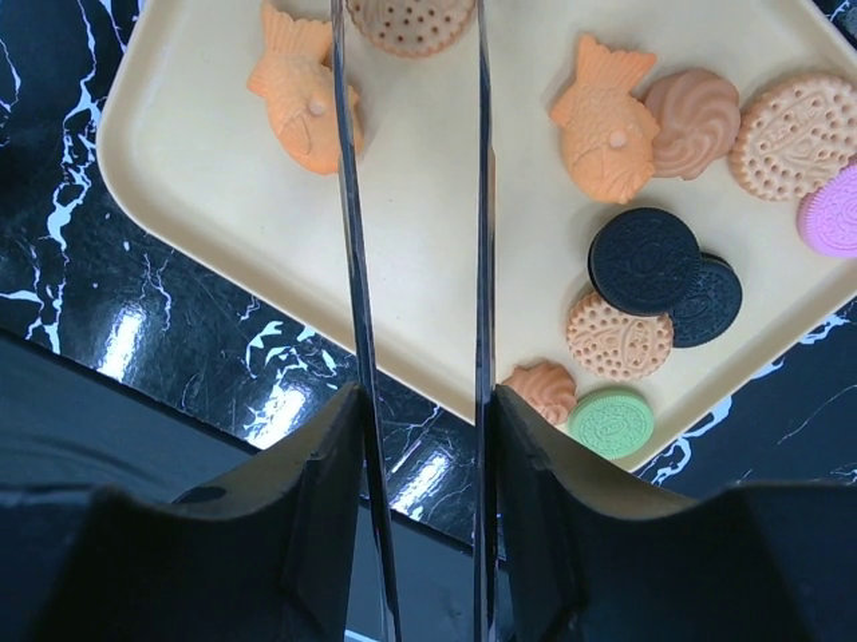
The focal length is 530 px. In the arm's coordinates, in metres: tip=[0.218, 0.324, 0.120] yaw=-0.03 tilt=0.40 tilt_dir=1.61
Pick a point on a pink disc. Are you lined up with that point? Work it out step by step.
Pink disc: at (828, 210)
Going straight down, the gripper lands at: (437, 264)
Offset right in the picture ~ 0.167 m
Offset up in the picture ~ 0.028 m
Picture right, in the arm's axes = (cos(yaw), sin(yaw)) = (cos(-0.03), sin(-0.03)) = (1.000, -0.030)
Picture up, in the arm's axes = (-sin(yaw), cos(yaw)) = (0.030, 1.000)
Move = offset right * picture right + offset up * picture up = 0.167 * (1.000, -0.030) + 0.028 * (0.030, 1.000) = (0.168, 0.023) m
Goal = tip + move = (0.218, 0.324) + (0.168, 0.023) = (0.386, 0.347) m
Distance to move = sqrt(0.168**2 + 0.023**2) = 0.170 m
Lined up (within 0.02 m)? 0.170 >= 0.02, so no
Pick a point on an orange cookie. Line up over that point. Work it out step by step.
Orange cookie: at (620, 347)
Going straight down, the gripper lands at: (437, 264)
Offset right in the picture ~ 0.086 m
Offset up in the picture ~ -0.034 m
Picture right, in the arm's axes = (cos(yaw), sin(yaw)) = (cos(-0.03), sin(-0.03)) = (1.000, -0.030)
Picture up, in the arm's axes = (-sin(yaw), cos(yaw)) = (0.030, 1.000)
Move = offset right * picture right + offset up * picture up = 0.086 * (1.000, -0.030) + (-0.034) * (0.030, 1.000) = (0.085, -0.037) m
Goal = tip + move = (0.218, 0.324) + (0.085, -0.037) = (0.303, 0.287) m
Distance to move = sqrt(0.085**2 + (-0.037)**2) = 0.093 m
Lined up to begin with (within 0.02 m)? 0.093 >= 0.02, so no
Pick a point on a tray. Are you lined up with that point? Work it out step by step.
Tray: at (194, 166)
Going straight down, the gripper lands at: (437, 264)
Offset right in the picture ~ -0.103 m
Offset up in the picture ~ 0.046 m
Picture right, in the arm's axes = (cos(yaw), sin(yaw)) = (cos(-0.03), sin(-0.03)) = (1.000, -0.030)
Picture up, in the arm's axes = (-sin(yaw), cos(yaw)) = (0.030, 1.000)
Move = offset right * picture right + offset up * picture up = -0.103 * (1.000, -0.030) + 0.046 * (0.030, 1.000) = (-0.102, 0.049) m
Goal = tip + move = (0.218, 0.324) + (-0.102, 0.049) = (0.116, 0.373) m
Distance to move = sqrt((-0.102)**2 + 0.049**2) = 0.113 m
Lined up (within 0.02 m)? 0.113 >= 0.02, so no
